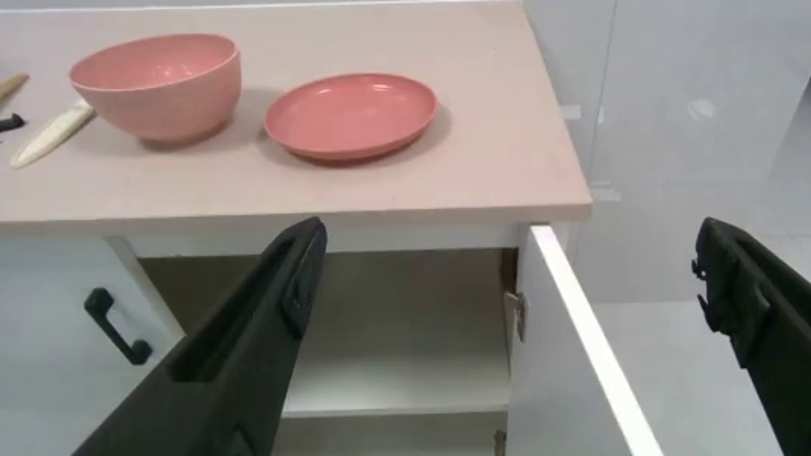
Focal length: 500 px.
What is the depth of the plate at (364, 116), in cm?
47.1
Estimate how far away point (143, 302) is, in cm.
49.5
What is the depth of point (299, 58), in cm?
63.1
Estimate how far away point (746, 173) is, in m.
1.103
